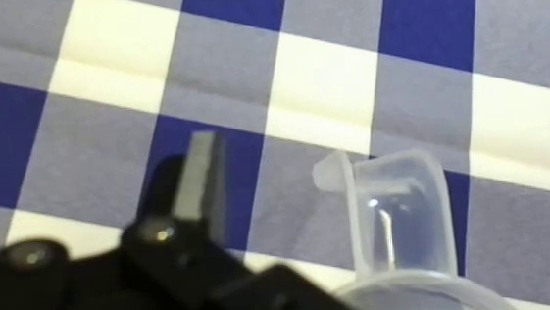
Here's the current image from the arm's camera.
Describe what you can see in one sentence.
A translucent plastic item with an upright, curved part sits on a blue, white and greyish-blue checked cloth, with my blurry black gripper at the lower left.
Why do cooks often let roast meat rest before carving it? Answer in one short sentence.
Resting helps the meat keep more of its juices when it is cut.
What's the distance from my viewpoint to the spot at pixel 183,279?
roughly 4.3 inches
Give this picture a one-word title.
Checkered
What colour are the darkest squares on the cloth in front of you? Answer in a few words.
Deep blue
Tell me the distance from the viewpoint to the point at 402,205.
roughly 10.6 inches
how far apart the point at 402,205 and the spot at pixel 9,306
roughly 7.4 inches
